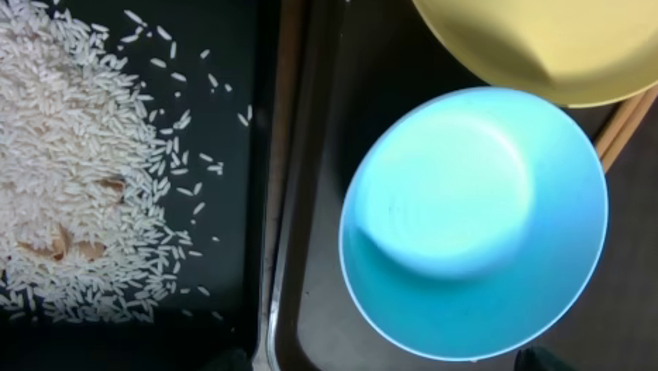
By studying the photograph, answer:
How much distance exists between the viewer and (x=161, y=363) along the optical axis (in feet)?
0.688

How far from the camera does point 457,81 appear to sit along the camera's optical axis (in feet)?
0.718

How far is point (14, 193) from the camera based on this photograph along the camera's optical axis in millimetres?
208

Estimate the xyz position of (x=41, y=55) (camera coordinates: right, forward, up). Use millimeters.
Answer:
(-112, 196, 51)

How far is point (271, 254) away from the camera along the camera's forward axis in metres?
0.224

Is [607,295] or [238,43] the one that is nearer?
[238,43]

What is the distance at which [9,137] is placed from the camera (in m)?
0.201

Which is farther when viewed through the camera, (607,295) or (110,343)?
(607,295)

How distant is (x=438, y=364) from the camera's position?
0.829 ft

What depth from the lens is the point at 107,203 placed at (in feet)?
0.701

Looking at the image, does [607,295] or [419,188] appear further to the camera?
[607,295]

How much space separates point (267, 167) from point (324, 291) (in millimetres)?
72

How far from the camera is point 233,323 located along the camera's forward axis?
9.16 inches

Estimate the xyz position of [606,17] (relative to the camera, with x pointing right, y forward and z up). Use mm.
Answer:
(139, 218, 84)

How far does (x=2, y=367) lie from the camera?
0.203 metres

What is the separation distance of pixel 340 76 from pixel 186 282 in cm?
12.3

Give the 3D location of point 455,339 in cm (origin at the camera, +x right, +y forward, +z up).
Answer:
(6.0, 20.9, -7.3)

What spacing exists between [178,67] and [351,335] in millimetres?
156

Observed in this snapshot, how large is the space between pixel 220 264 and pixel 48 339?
8.3 cm

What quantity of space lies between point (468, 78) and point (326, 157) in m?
0.079

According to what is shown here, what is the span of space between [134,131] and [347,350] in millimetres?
151
